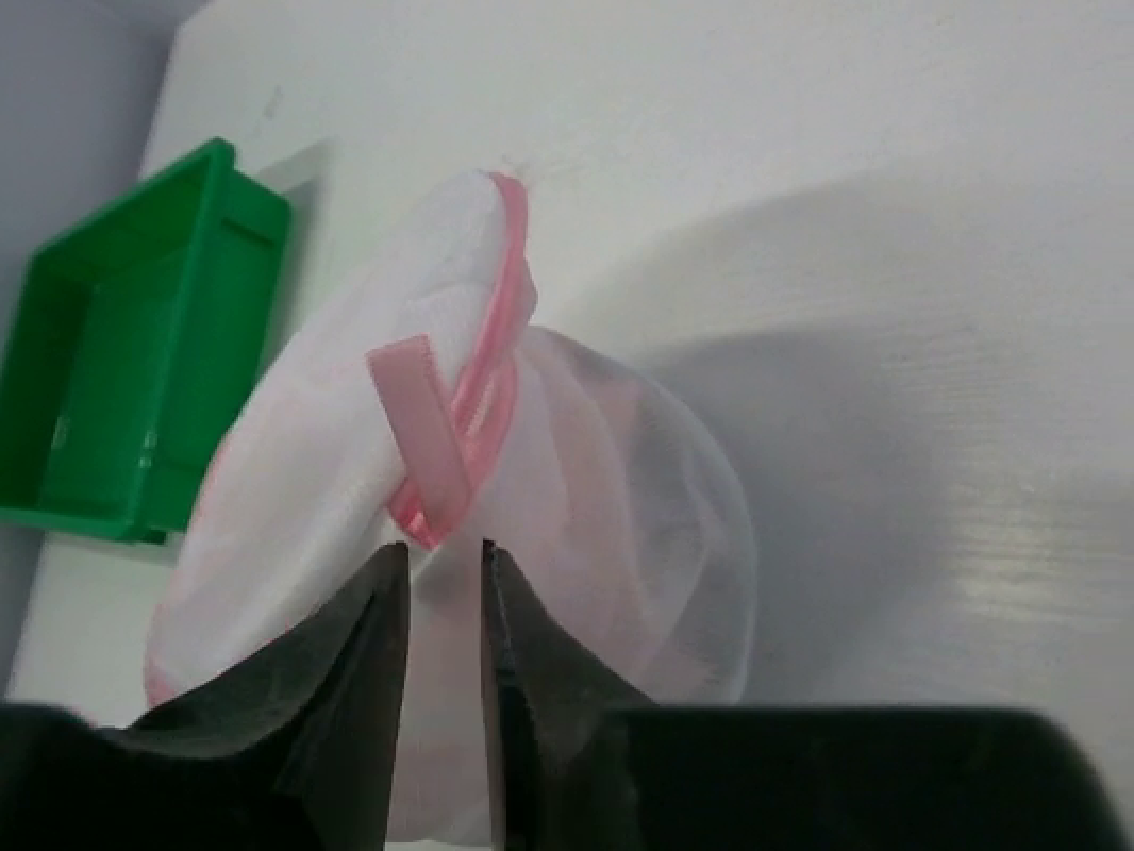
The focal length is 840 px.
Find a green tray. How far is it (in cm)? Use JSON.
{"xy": [130, 362], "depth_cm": 67.4}
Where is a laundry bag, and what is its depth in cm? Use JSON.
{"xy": [439, 424], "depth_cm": 15.9}
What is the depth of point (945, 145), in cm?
24.6
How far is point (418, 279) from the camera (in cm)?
19.9
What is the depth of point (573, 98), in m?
0.37
